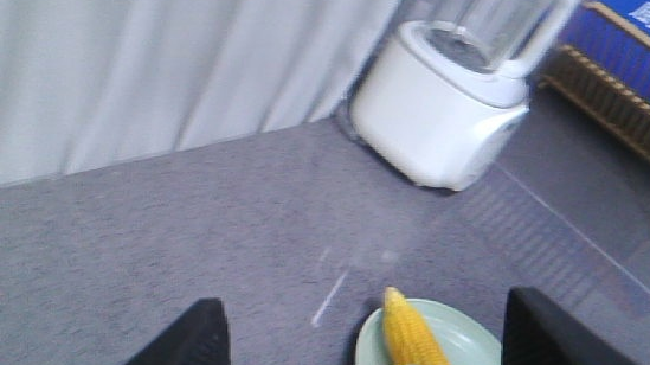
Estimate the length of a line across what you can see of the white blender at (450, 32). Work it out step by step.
True span ~ 19.8 cm
Edges: (408, 8), (527, 76)
Span in the image = sqrt((527 - 408)**2 + (76 - 8)**2) = 137 px
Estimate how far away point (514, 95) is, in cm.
78.8
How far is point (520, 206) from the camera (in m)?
0.921
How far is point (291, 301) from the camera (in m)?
0.566
